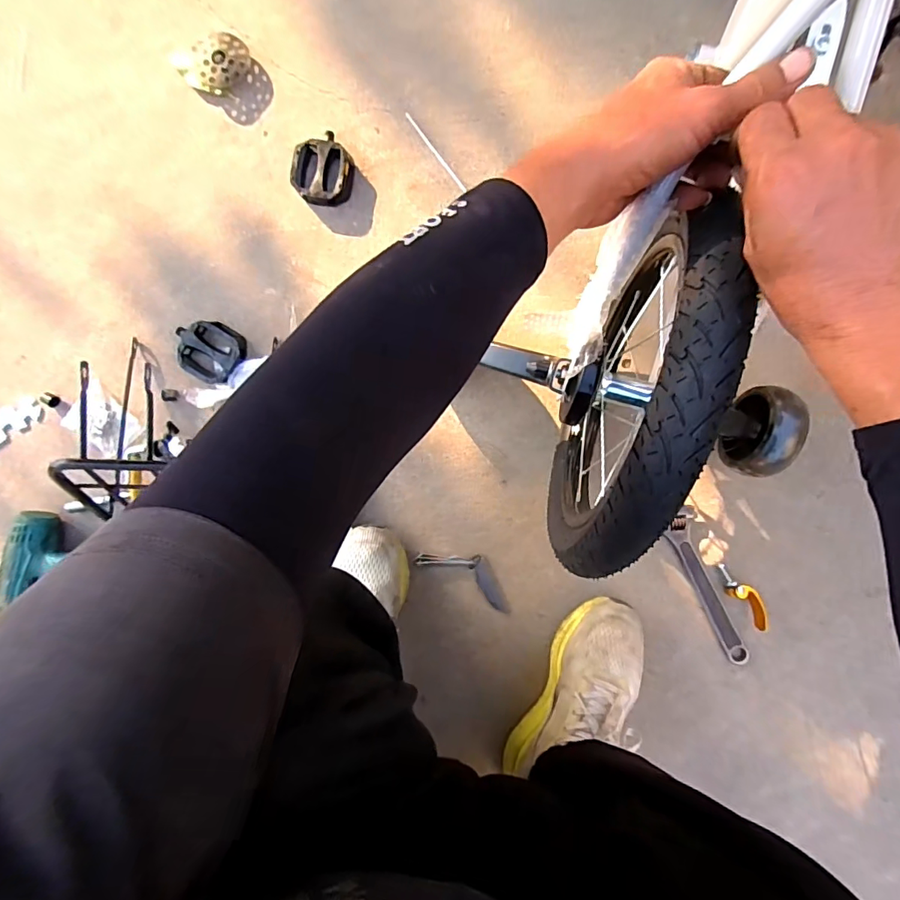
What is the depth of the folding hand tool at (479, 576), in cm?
61.0
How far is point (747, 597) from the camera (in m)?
0.582
